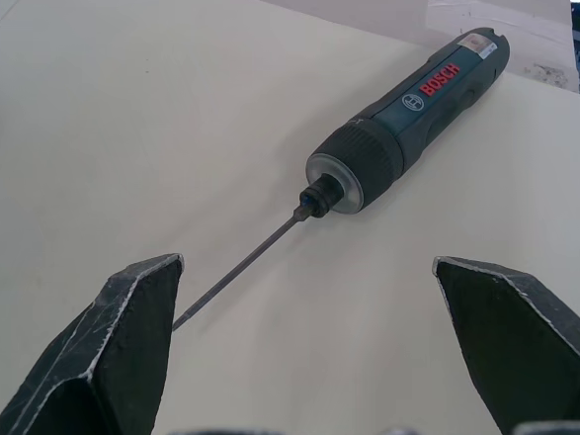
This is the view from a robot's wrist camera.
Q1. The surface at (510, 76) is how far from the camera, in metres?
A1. approximately 0.250 m

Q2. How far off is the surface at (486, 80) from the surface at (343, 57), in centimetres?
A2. approximately 8.2 cm

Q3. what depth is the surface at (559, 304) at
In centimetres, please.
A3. approximately 6.8 cm

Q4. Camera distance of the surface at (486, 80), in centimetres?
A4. approximately 21.7 cm

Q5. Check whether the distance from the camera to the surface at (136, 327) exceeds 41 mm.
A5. yes

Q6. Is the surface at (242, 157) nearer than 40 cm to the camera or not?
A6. yes

